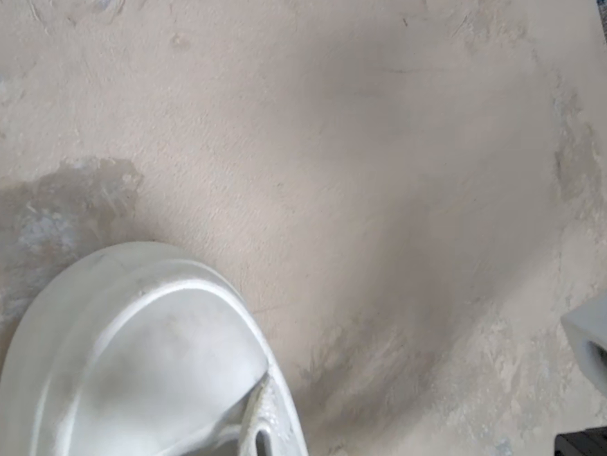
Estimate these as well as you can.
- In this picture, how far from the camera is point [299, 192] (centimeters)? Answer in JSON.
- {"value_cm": 23.0}
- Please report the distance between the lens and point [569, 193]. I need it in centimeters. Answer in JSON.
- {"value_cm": 40.6}
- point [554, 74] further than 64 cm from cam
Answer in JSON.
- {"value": false}
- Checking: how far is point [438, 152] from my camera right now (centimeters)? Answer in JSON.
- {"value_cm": 30.4}
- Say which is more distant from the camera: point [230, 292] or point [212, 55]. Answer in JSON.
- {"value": "point [212, 55]"}
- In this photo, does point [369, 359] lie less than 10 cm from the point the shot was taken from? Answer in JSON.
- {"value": false}
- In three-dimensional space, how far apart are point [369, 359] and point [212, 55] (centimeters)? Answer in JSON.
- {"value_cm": 15.9}
